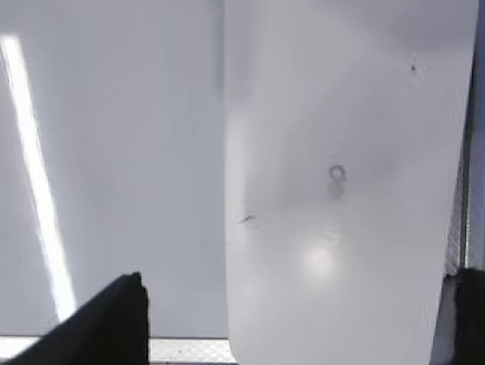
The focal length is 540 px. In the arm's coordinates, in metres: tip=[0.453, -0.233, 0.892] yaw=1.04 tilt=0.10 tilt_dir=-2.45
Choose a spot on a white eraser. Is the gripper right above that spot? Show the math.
White eraser: at (346, 156)
Going straight down, the gripper lands at: (306, 243)
Error right in the image ≈ 0.010 m
Error up in the image ≈ 0.024 m
Image right, in the arm's axes = (cos(yaw), sin(yaw)) = (cos(1.04), sin(1.04)) = (0.506, 0.862)
Image up, in the arm's axes = (-sin(yaw), cos(yaw)) = (-0.862, 0.506)
Move = error right · image right + error up · image up = 0.010 · (0.506, 0.862) + 0.024 · (-0.862, 0.506) = (-0.016, 0.021) m
New position = tip + move = (0.453, -0.233) + (-0.016, 0.021) = (0.437, -0.212) m
Distance to move = √((-0.016)² + 0.021²) = 0.026 m
Lined up (within 0.02 m)? 0.026 ≥ 0.02, so no
